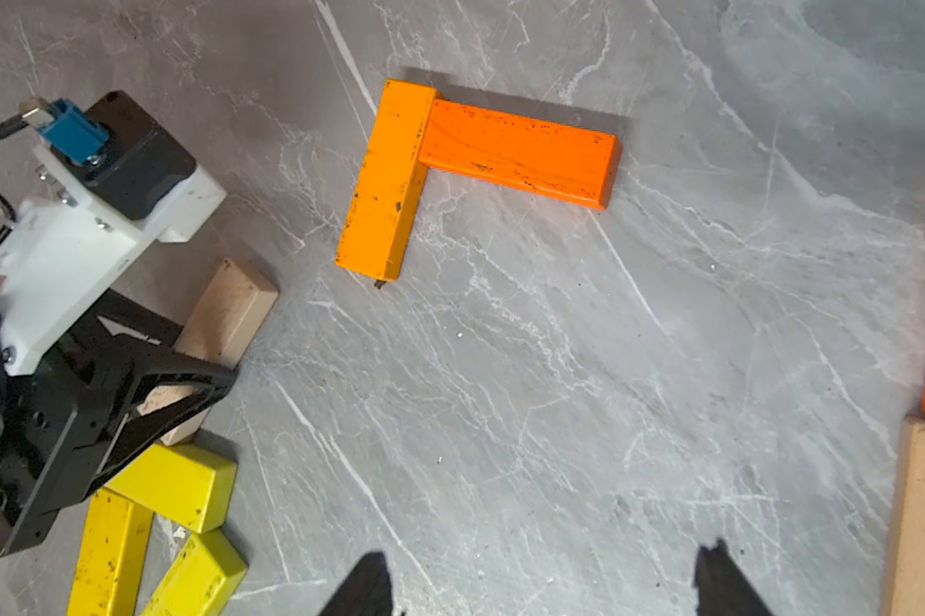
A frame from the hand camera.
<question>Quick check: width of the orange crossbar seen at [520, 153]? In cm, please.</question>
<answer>Roughly 2.9 cm.</answer>
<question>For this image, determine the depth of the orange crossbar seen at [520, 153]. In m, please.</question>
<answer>I'd estimate 0.267 m.</answer>
